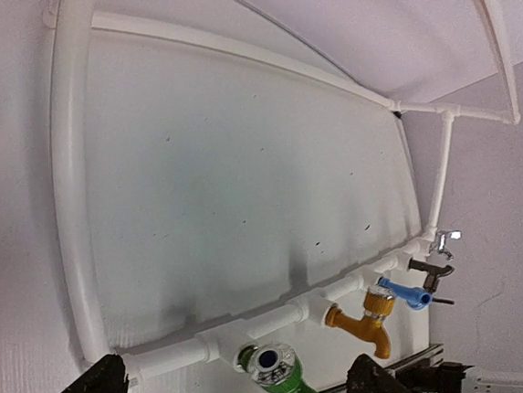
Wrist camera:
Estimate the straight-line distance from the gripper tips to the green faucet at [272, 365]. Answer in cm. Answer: 13.9 centimetres.
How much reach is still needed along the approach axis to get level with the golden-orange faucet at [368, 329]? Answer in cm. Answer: 18.1 centimetres.
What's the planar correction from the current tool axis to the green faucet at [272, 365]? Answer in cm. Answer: Right by 2.4 centimetres, then down by 10.8 centimetres.
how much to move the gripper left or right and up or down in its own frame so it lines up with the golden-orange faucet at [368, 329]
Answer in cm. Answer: Right by 15.3 centimetres, then down by 18.2 centimetres.
